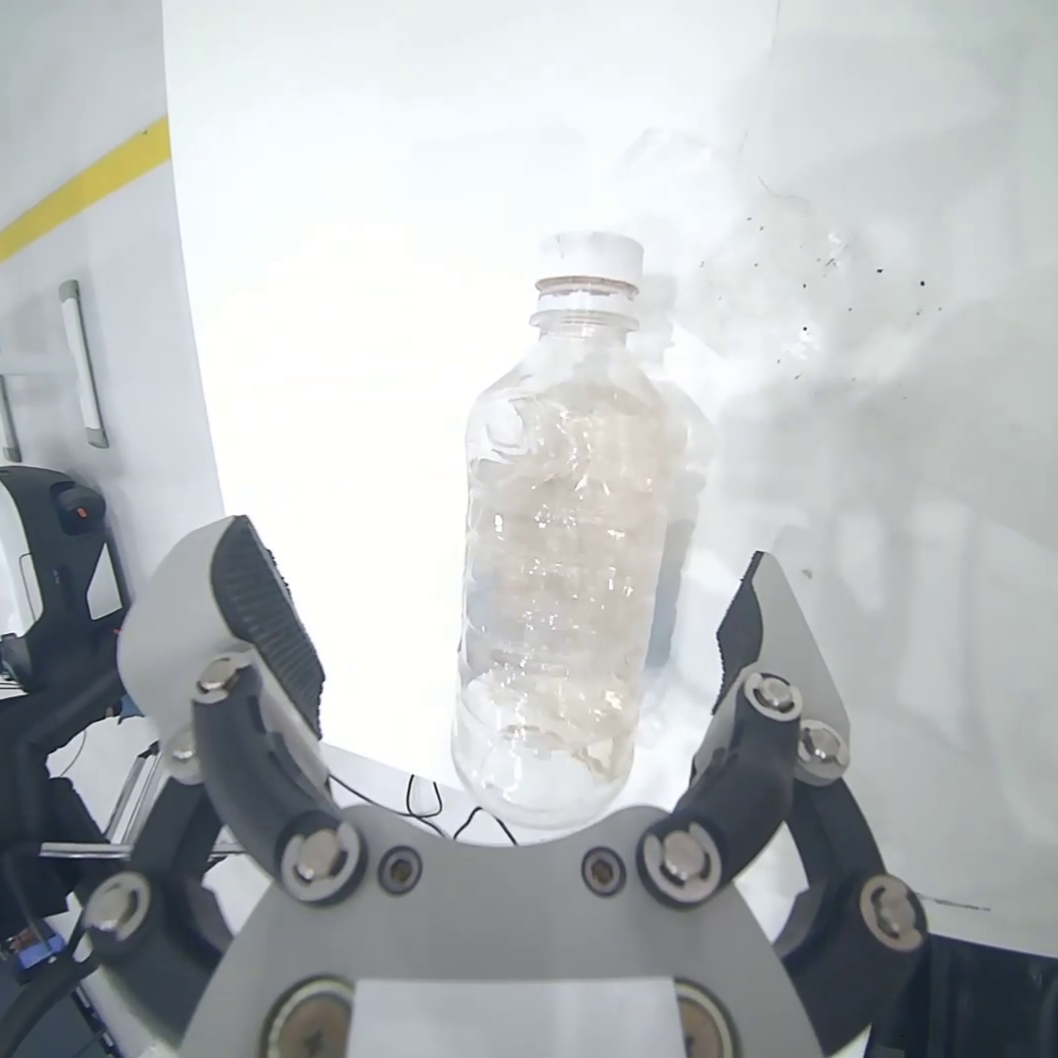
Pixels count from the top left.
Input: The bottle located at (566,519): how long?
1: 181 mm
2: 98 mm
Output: 1
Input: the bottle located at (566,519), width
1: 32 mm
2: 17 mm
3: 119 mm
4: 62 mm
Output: 4
